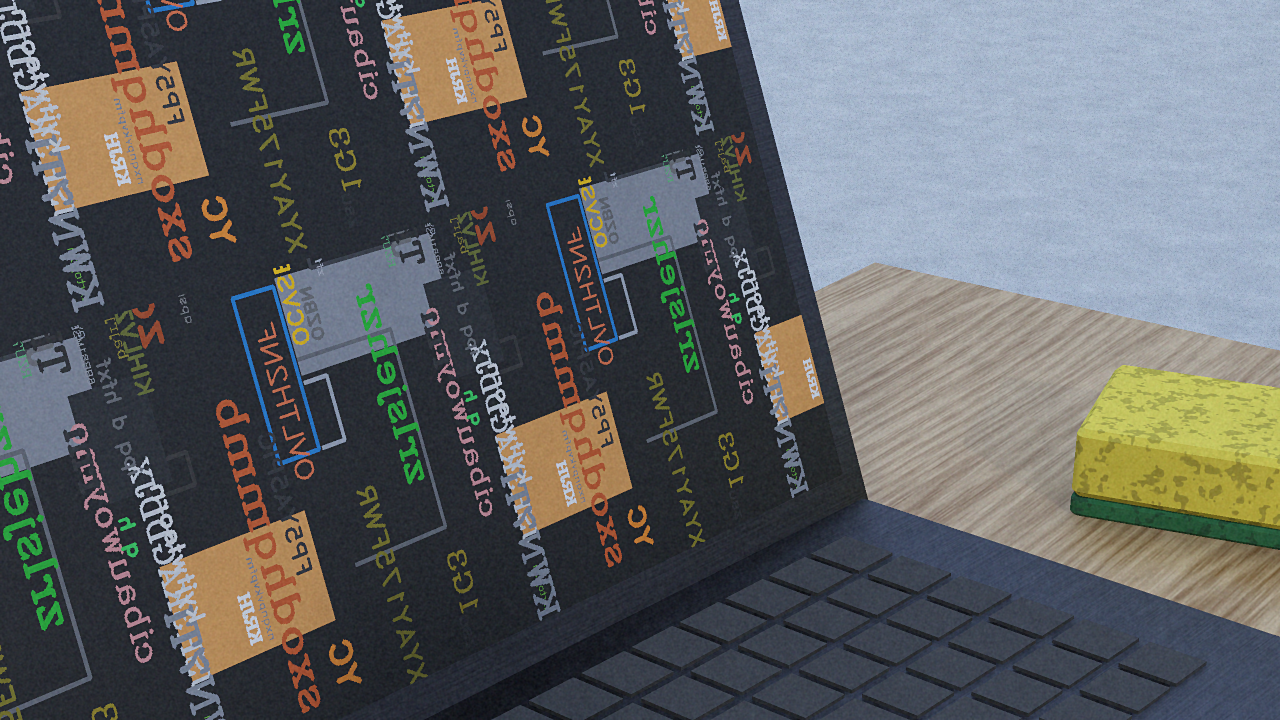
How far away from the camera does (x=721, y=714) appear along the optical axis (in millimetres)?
557

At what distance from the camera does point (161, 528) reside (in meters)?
0.506

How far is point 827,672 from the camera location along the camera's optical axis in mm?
578

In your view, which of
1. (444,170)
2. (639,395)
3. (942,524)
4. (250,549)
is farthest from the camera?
(942,524)

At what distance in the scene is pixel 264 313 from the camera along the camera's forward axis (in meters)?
0.533

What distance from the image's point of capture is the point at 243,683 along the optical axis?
517 mm

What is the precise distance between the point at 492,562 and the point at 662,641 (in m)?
0.050

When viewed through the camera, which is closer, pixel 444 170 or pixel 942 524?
pixel 444 170

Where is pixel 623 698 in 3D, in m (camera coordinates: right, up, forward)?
(-0.004, -0.081, 0.565)

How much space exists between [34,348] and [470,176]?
0.135m

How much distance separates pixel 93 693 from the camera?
48.9 cm

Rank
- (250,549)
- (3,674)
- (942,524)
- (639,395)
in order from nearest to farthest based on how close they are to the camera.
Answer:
(3,674) < (250,549) < (639,395) < (942,524)

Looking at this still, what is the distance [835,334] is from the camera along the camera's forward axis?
0.854m

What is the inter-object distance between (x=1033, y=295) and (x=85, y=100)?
247.6cm

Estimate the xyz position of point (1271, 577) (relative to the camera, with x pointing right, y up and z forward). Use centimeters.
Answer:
(17.9, -6.2, 66.7)

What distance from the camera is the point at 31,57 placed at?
0.497m

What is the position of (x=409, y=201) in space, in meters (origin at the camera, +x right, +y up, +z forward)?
(-0.056, 0.038, 0.569)

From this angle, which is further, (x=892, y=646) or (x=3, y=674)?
(x=892, y=646)

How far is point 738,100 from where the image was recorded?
0.664m

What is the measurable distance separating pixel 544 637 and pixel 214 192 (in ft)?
0.462

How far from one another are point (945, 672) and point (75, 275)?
0.761ft

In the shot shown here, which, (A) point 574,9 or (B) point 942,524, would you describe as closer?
(A) point 574,9

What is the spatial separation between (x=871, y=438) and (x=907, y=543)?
0.356ft
